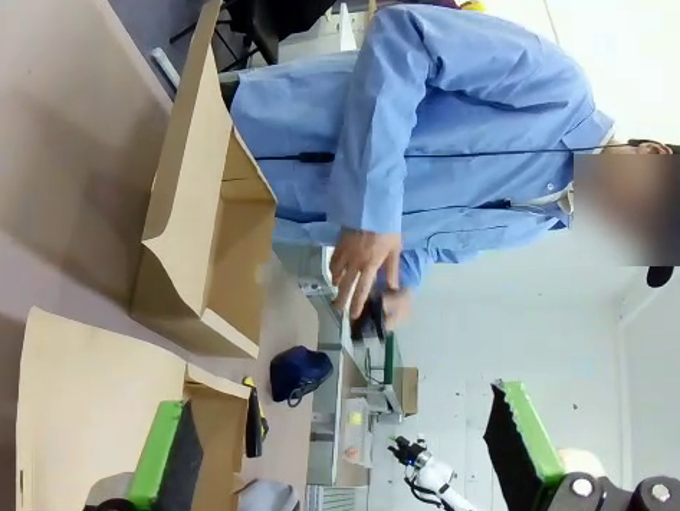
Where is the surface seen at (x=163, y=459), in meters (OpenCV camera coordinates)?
(-0.039, 0.045, 0.104)

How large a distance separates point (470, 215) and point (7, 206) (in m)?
0.75

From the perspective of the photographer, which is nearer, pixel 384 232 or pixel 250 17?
pixel 384 232

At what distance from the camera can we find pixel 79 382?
0.33m

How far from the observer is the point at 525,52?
2.404 ft

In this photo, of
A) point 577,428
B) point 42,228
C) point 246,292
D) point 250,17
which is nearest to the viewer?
point 42,228

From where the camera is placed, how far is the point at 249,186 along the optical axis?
73.0cm

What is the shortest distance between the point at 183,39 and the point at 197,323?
2.10m

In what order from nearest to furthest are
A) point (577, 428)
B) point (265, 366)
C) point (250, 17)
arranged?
point (265, 366), point (250, 17), point (577, 428)

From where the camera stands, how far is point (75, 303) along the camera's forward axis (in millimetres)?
438

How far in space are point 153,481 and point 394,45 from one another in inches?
27.56

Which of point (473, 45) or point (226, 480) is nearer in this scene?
point (226, 480)

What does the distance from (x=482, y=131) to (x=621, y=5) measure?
2.38 m

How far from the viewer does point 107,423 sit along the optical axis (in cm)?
35.2

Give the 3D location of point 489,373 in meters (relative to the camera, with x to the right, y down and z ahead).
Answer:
(1.052, 0.818, 3.491)

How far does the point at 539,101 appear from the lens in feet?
2.57

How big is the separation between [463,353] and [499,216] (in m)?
2.86

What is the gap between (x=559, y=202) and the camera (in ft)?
2.94

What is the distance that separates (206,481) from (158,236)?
401mm

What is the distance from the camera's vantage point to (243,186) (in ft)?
2.40

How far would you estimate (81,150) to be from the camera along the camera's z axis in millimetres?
449

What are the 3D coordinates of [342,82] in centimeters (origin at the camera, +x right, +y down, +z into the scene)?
(0.6, -27.0, 78.6)

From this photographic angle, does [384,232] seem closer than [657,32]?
Yes
